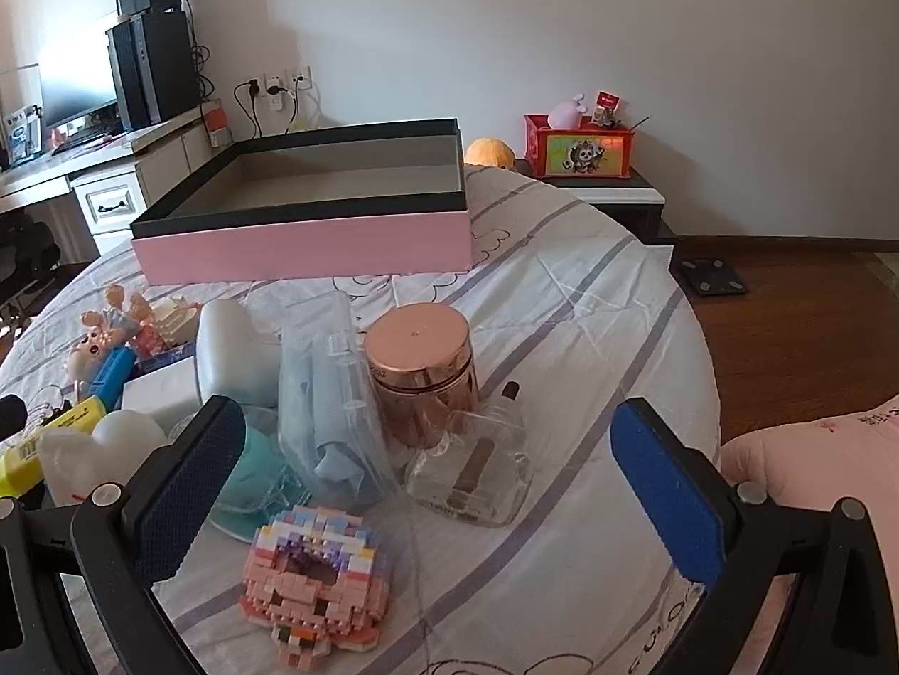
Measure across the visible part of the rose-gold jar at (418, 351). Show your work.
Actual span ≈ 5.9 cm
Opposite edges: (407, 305), (441, 436)
Span in the image = √((441 - 407)² + (436 - 305)²) = 135 px
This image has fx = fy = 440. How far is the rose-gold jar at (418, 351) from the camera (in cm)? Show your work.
Depth = focal length × actual span / span in the image = 440 × 5.9 / 135 = 19.2 cm
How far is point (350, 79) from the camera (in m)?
1.38
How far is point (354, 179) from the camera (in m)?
0.48
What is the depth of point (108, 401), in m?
0.19
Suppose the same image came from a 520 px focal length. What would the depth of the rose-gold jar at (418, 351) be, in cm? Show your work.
Depth = focal length × actual span / span in the image = 520 × 5.9 / 135 = 22.7 cm
